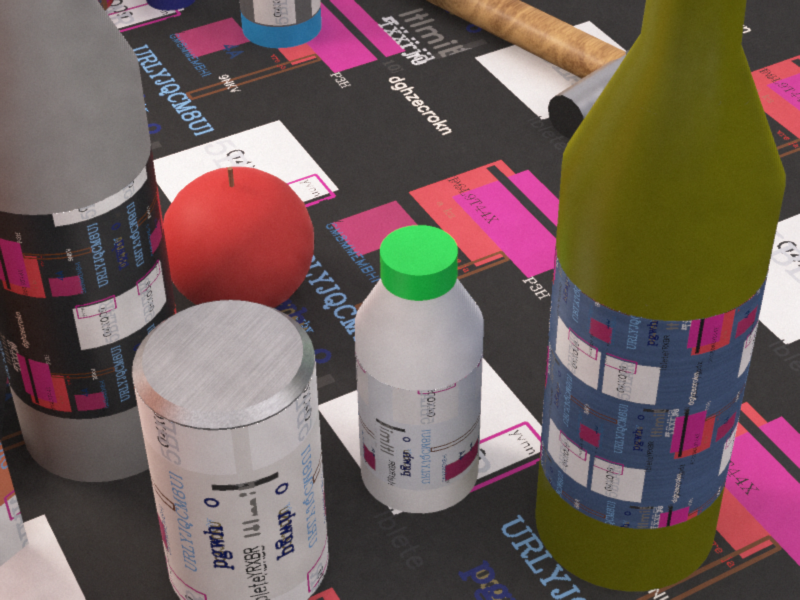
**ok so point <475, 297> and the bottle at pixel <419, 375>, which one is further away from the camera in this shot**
Point <475, 297>

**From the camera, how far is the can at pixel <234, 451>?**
52.8 centimetres

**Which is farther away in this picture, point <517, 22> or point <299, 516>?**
Point <517, 22>

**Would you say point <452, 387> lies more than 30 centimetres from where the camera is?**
Yes

